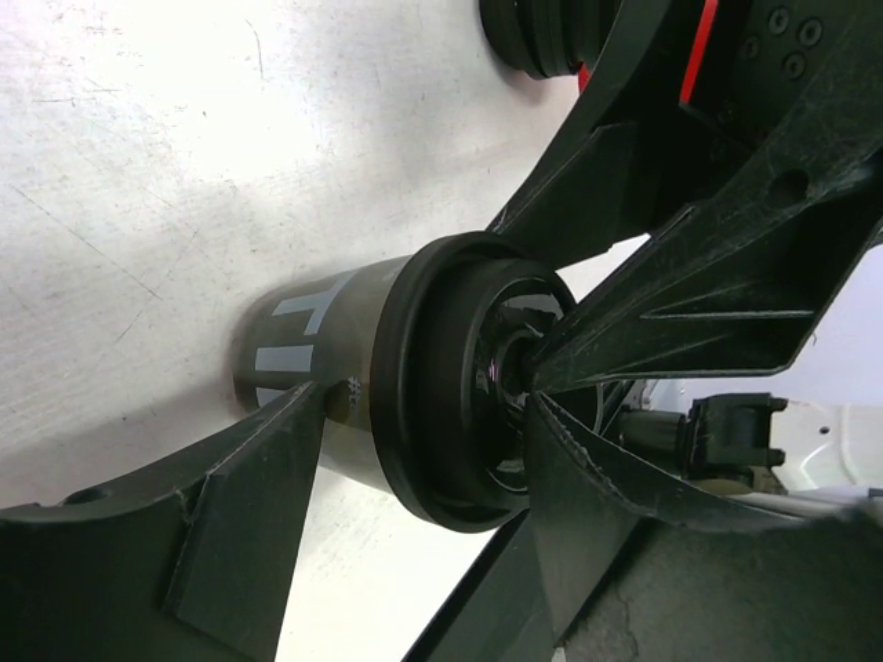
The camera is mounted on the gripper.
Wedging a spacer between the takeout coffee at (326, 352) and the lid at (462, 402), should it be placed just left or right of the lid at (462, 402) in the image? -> left
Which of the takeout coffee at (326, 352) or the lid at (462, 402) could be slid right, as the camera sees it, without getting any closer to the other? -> the lid
